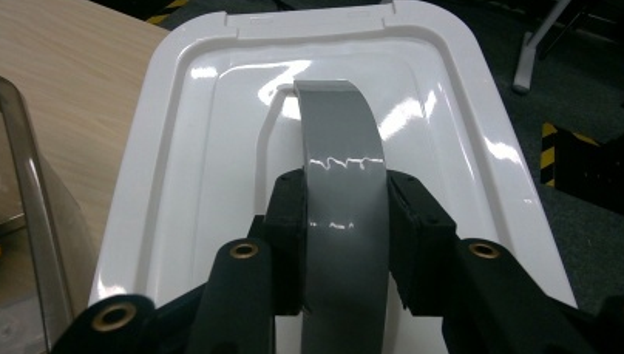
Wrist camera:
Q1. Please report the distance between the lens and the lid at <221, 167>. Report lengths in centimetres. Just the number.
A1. 13.6

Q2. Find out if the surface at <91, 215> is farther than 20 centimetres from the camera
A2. Yes

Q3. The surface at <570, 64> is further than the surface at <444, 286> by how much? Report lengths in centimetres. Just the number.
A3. 155.0

